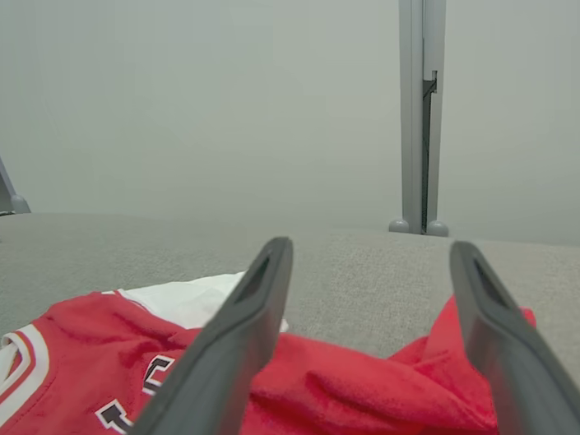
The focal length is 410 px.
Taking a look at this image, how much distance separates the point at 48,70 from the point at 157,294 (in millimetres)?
758

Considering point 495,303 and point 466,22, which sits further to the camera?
point 466,22

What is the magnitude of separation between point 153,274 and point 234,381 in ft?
1.15

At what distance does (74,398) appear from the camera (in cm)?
24.2

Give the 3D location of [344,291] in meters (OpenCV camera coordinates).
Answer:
(0.044, 0.061, 0.330)

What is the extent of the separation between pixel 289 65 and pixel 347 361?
22.93 inches

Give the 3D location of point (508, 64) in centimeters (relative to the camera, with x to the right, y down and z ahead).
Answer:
(31.2, -22.3, 53.4)

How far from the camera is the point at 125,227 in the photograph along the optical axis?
1.773 feet

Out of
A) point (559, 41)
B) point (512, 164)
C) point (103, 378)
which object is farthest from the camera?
point (512, 164)

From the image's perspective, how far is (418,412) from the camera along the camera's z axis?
6.92 inches

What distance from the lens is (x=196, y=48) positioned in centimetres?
74.2

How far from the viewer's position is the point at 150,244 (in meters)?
0.47

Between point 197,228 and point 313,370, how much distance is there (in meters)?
0.34

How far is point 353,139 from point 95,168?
596mm

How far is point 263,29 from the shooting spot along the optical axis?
674mm

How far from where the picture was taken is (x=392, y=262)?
0.37m

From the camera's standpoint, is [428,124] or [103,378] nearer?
[103,378]

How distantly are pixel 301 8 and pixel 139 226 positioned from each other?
399 mm

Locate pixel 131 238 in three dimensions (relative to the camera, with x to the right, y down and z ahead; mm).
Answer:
(-177, 25, 502)

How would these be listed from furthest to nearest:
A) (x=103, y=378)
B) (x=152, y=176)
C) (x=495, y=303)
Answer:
(x=152, y=176), (x=103, y=378), (x=495, y=303)

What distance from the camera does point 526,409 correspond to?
58mm

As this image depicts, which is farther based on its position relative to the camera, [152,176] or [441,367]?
[152,176]

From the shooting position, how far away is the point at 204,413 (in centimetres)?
6.5
